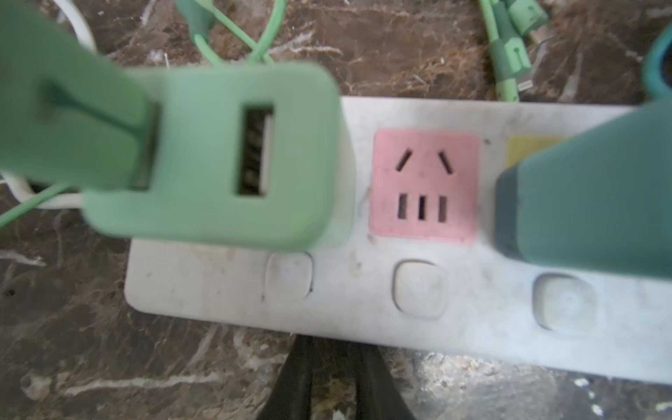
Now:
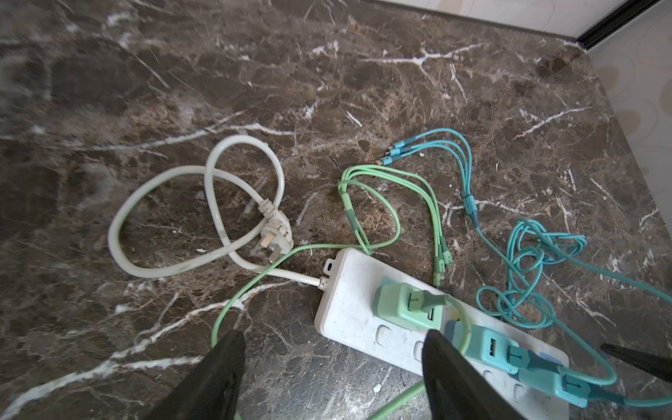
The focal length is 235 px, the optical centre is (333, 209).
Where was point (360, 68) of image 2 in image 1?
out of view
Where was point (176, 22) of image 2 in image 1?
out of view
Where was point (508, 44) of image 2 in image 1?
out of view
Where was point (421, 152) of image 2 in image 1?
out of view
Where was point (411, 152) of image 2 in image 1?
out of view
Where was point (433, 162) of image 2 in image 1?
out of view
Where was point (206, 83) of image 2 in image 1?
out of view
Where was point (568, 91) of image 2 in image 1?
out of view
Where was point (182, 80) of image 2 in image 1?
out of view
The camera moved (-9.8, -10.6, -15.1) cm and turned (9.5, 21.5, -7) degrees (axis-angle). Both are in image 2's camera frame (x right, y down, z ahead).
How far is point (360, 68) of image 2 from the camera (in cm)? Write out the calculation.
In image 1: out of view, so can't triangulate
Depth by eye: about 32.6 cm
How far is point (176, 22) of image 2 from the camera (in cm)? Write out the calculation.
In image 1: out of view, so can't triangulate
Depth by eye: about 26.2 cm
